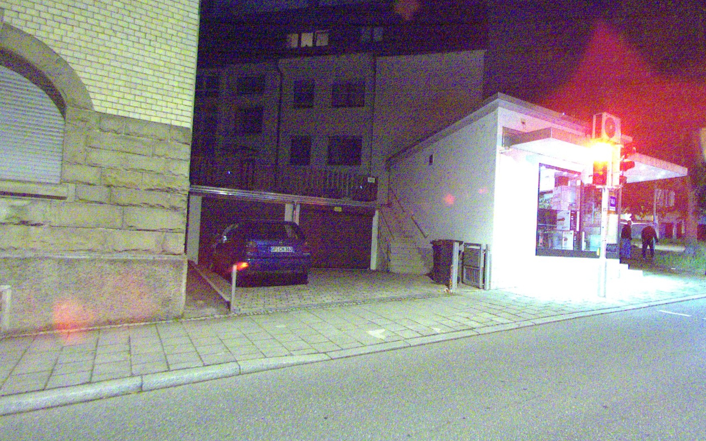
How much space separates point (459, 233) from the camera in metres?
10.2

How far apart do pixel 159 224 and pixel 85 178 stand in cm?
102

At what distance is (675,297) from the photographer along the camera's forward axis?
846 cm

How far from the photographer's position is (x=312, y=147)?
18.9 metres

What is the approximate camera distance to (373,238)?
13.9m

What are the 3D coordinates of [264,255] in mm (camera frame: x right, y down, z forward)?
(-1779, 685, 7973)

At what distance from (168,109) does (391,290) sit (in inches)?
198

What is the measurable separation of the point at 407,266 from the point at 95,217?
876 centimetres

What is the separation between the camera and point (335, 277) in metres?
9.72

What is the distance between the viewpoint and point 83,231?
5.12 m

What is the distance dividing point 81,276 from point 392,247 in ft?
30.2

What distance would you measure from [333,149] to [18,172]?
51.7 ft

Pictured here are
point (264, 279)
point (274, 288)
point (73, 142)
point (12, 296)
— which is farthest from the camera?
point (264, 279)

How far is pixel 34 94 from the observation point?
16.6 ft

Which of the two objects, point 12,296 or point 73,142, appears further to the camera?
point 73,142

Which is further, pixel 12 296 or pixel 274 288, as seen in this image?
pixel 274 288

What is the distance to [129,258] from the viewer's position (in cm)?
532

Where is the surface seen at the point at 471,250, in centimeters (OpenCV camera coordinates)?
(280, 68, 919)

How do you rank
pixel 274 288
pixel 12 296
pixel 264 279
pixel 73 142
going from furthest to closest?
pixel 264 279 → pixel 274 288 → pixel 73 142 → pixel 12 296

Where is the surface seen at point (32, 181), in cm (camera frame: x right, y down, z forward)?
(-386, -46, 484)

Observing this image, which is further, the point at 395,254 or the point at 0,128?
the point at 395,254

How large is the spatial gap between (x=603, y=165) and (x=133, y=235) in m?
9.06

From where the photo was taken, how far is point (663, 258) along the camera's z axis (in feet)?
49.0
